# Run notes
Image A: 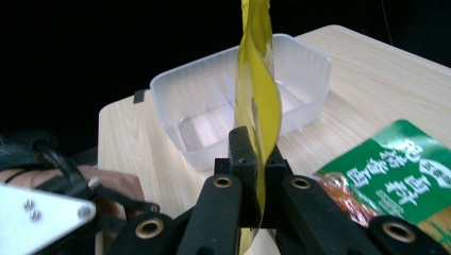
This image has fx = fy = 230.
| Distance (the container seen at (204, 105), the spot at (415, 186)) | 12 in |
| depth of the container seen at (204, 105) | 16 in |
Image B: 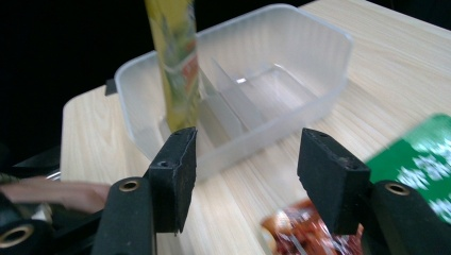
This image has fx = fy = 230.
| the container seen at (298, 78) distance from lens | 13 in |
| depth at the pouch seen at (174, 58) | 6 in |
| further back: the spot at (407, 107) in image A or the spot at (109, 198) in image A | the spot at (407, 107) in image A |
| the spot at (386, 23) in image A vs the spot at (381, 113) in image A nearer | the spot at (381, 113) in image A |
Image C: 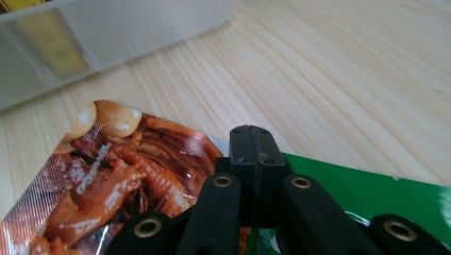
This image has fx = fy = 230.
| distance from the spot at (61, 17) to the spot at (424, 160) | 8 in |
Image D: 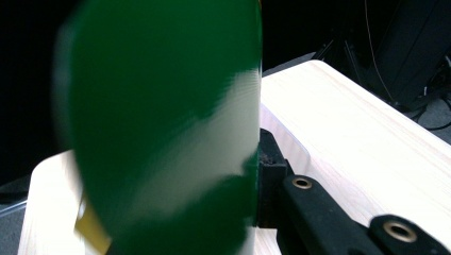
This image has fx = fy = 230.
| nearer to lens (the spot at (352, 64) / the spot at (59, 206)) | the spot at (59, 206) |
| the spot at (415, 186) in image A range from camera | 10 in |
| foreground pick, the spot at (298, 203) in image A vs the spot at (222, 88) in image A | the spot at (298, 203) in image A |
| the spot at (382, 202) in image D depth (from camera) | 12 in |
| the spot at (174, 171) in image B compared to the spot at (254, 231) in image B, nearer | the spot at (174, 171) in image B |
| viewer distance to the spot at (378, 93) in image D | 49 in |
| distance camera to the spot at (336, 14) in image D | 46 in |
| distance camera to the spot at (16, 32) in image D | 25 in |
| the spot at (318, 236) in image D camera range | 2 in |
